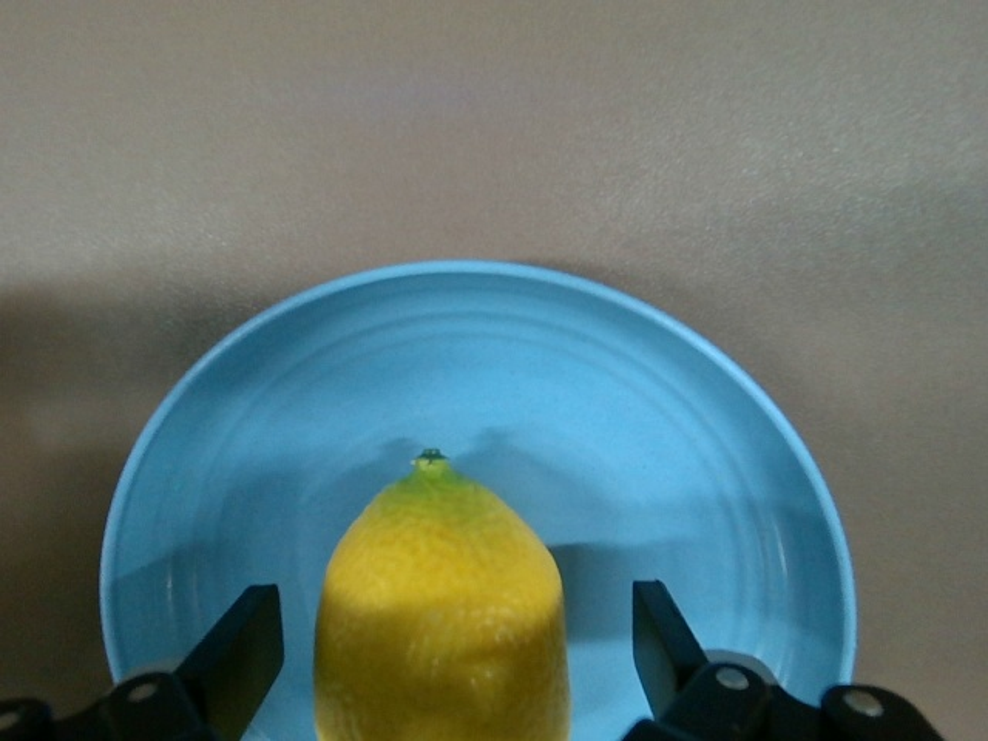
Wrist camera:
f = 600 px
Is the blue plate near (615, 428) less than 10 centimetres from the gripper's fingertips? Answer in JSON. Answer: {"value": true}
Is the lemon less than 10 centimetres from the gripper's fingertips? Answer in JSON. Answer: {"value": true}
